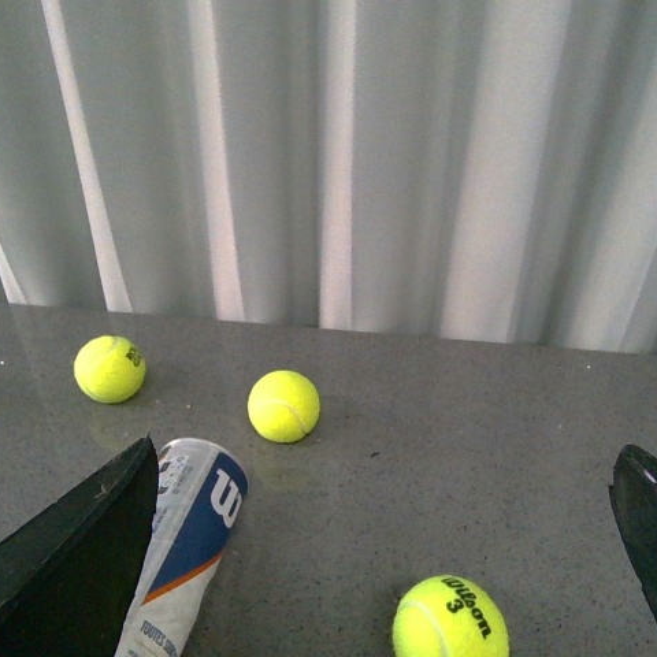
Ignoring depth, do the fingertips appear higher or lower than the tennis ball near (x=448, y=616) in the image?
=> higher
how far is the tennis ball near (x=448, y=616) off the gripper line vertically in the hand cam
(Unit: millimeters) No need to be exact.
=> down 220 millimetres
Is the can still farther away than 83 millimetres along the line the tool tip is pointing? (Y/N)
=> Y
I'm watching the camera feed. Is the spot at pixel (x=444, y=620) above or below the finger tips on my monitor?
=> below
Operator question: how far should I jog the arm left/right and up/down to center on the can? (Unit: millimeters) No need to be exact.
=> left 100 millimetres, then down 211 millimetres
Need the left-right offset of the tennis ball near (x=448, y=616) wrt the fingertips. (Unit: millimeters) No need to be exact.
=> right 57 millimetres
